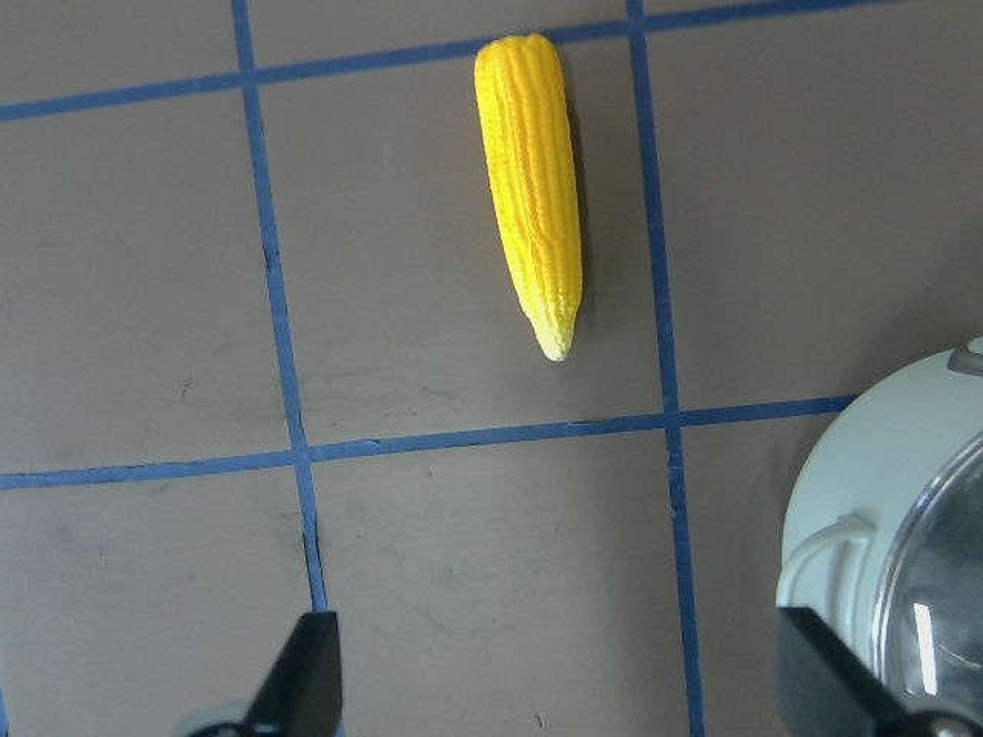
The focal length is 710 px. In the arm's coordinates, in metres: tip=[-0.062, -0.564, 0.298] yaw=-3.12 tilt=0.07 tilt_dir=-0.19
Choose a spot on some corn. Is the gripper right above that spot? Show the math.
Corn: at (516, 69)
Where the gripper would land: (547, 419)
Gap right in the image ≈ -0.016 m
Gap up in the image ≈ 0.204 m
Image right, in the arm's axes = (cos(yaw), sin(yaw)) = (cos(-3.12), sin(-3.12)) = (-1.000, -0.022)
Image up, in the arm's axes = (-sin(yaw), cos(yaw)) = (0.022, -1.000)
Move = gap right * image right + gap up * image up = -0.016 * (-1.000, -0.022) + 0.204 * (0.022, -1.000) = (0.020, -0.204) m
New position = tip + move = (-0.062, -0.564) + (0.020, -0.204) = (-0.042, -0.768) m
Length of the move = sqrt(0.020^2 + (-0.204)^2) = 0.205 m
Lined up (within 0.02 m)? 0.205 >= 0.02, so no
